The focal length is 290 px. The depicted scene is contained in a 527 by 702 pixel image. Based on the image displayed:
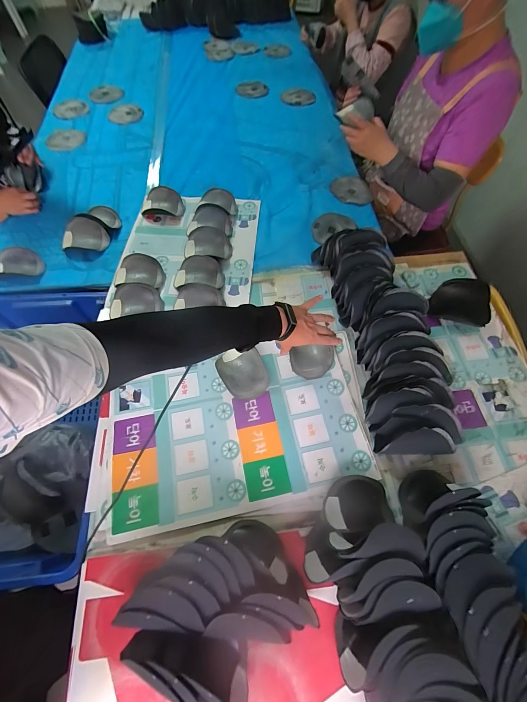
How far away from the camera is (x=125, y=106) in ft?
4.395

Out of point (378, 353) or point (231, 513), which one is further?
point (378, 353)

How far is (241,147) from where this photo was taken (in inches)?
45.97

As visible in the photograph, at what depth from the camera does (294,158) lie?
1126 mm

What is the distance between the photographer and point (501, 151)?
3.551 ft

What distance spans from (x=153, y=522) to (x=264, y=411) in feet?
0.997

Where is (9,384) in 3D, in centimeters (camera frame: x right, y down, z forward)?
(-20.1, 2.7, 23.2)

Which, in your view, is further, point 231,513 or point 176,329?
point 231,513

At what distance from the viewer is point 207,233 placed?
0.865 m

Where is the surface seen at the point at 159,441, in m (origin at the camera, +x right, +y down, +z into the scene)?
(-0.223, 0.194, 0.629)

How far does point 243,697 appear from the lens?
1.420ft

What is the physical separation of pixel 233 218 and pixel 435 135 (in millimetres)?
709

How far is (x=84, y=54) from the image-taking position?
1.657 meters

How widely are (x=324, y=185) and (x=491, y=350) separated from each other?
75.6 centimetres

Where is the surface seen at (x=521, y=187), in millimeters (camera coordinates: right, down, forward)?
(1555, -988, 1771)

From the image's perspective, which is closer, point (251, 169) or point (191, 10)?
point (251, 169)

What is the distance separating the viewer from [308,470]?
602 millimetres

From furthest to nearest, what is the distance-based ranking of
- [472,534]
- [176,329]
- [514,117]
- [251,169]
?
[514,117]
[251,169]
[472,534]
[176,329]

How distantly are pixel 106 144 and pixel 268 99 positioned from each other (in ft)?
2.530

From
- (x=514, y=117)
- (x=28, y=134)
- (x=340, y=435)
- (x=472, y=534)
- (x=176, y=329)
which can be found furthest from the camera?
(x=514, y=117)

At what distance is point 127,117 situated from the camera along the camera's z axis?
1.290 meters

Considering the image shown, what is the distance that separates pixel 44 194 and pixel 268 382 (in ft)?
3.614

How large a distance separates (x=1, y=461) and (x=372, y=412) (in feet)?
2.758
